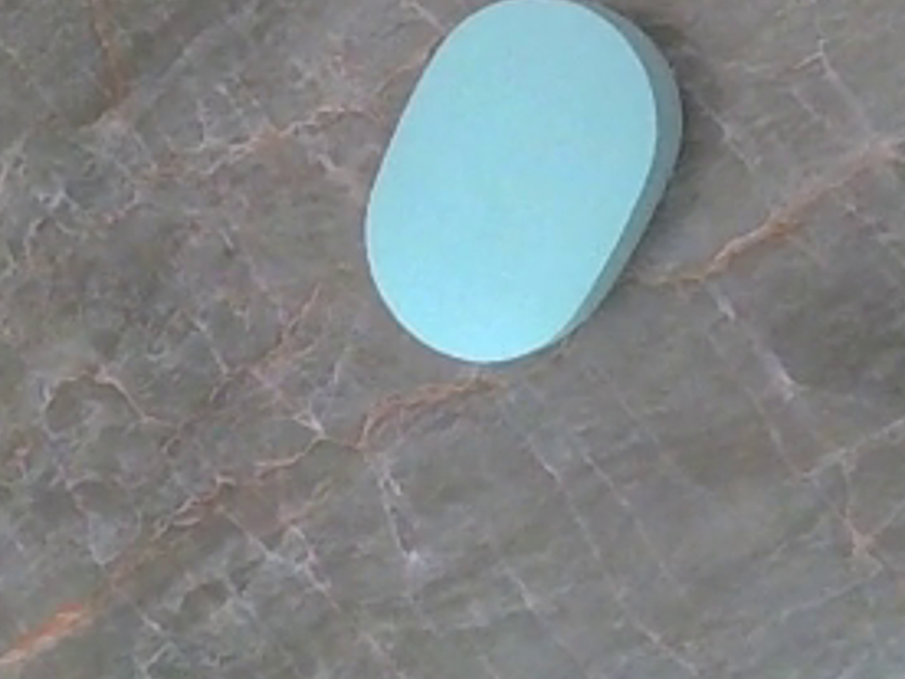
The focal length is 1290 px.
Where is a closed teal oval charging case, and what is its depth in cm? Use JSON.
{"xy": [519, 178], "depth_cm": 19.7}
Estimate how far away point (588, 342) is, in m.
0.223
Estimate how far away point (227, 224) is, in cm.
24.5
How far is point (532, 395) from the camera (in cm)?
22.9
